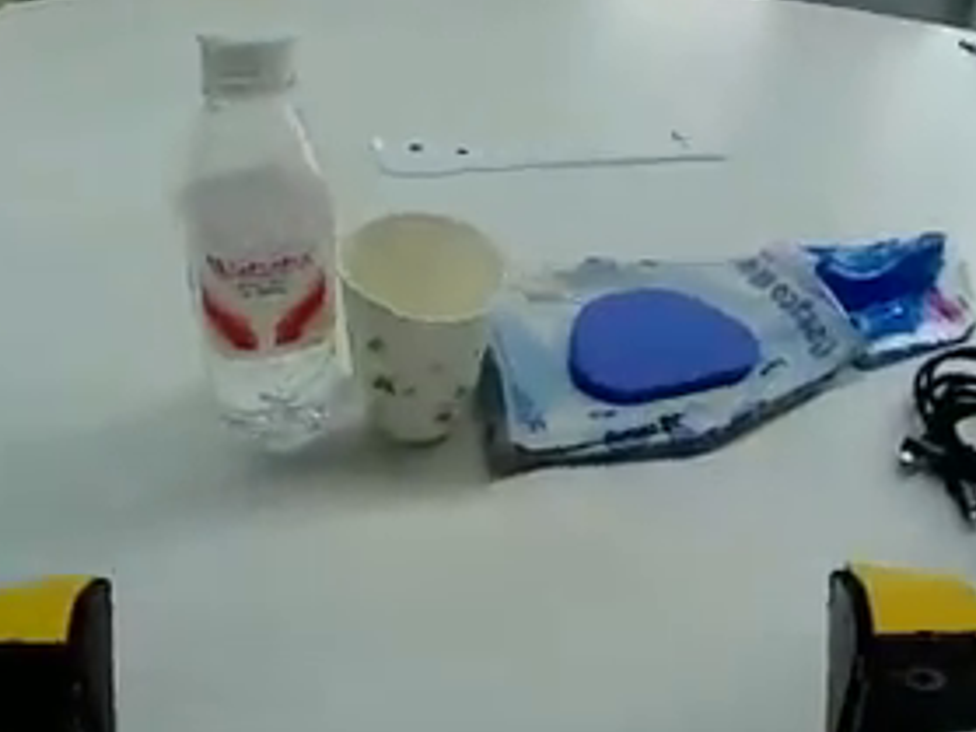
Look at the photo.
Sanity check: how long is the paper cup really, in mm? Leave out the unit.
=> 98
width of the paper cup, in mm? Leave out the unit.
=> 54
